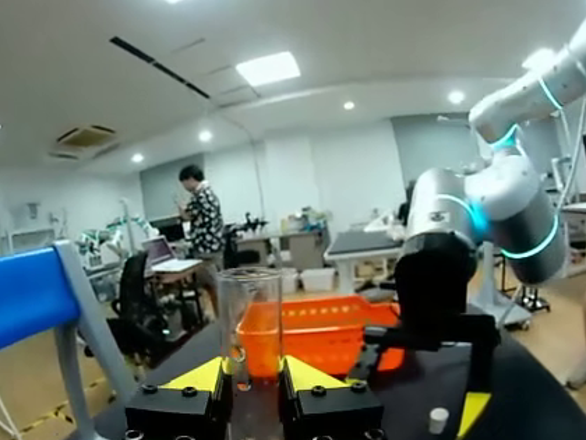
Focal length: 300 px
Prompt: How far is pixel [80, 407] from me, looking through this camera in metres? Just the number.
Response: 0.23

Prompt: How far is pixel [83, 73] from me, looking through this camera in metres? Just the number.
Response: 1.95

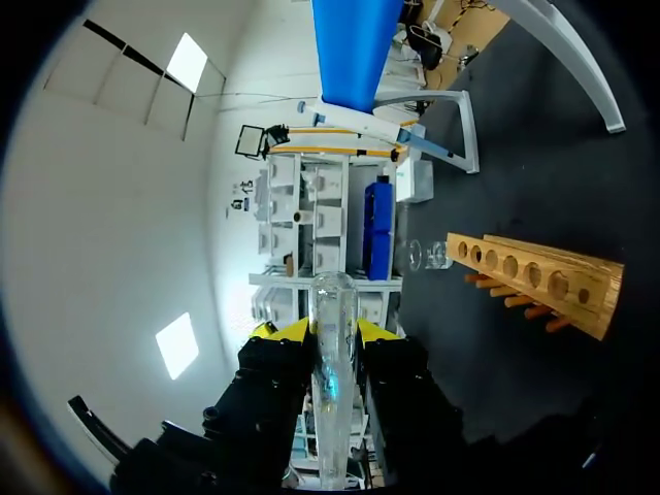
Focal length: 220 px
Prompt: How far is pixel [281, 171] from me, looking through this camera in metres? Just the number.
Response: 1.81

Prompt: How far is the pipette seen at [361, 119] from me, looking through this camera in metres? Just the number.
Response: 0.26

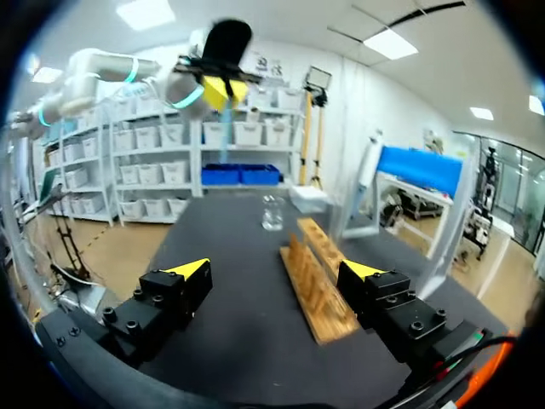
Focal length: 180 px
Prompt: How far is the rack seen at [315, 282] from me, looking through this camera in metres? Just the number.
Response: 0.24

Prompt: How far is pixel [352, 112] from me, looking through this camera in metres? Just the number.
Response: 2.46

